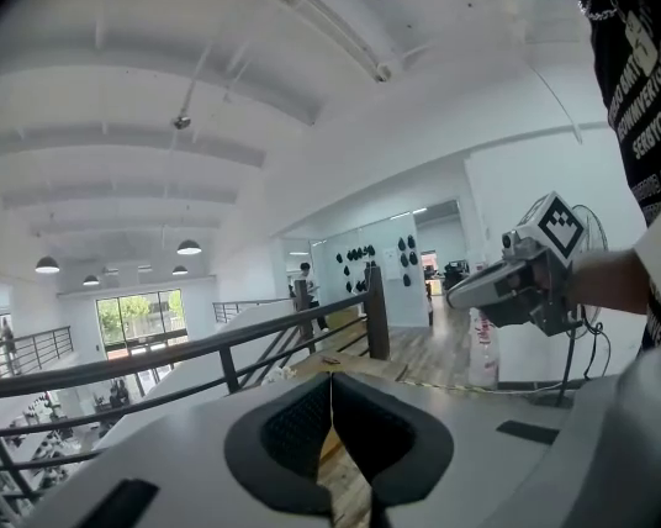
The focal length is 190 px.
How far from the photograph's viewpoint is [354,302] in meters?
1.731

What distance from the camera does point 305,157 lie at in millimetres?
2700

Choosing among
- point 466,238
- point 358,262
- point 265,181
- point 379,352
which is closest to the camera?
point 379,352

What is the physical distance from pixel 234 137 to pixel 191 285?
5012mm

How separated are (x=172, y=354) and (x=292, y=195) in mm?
2788

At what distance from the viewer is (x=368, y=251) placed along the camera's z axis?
4256 millimetres

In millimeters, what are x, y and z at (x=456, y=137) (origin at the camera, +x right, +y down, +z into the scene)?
(1134, -1169, 1352)

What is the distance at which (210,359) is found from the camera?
72.99 inches

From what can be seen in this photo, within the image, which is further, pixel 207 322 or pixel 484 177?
pixel 207 322

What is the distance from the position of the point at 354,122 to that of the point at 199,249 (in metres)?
3.678

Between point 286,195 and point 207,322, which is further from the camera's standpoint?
point 207,322

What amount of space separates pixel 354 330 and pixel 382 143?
359.6 centimetres

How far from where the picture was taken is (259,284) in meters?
4.099

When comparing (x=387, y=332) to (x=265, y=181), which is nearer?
(x=387, y=332)

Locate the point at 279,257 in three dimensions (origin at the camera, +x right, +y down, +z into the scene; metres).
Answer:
(-1.125, -0.159, 4.025)

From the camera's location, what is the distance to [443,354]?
2136 mm

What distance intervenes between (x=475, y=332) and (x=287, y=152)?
3.716 metres

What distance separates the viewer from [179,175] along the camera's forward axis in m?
2.991

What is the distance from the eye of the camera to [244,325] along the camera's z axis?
7.614 ft

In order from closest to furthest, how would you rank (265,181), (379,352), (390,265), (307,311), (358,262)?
(307,311) < (379,352) < (265,181) < (390,265) < (358,262)

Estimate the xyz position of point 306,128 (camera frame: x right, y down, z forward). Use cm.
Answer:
(-36.5, -212.7, 261.0)

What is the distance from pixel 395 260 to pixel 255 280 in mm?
3176

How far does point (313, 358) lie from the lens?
1.067 metres
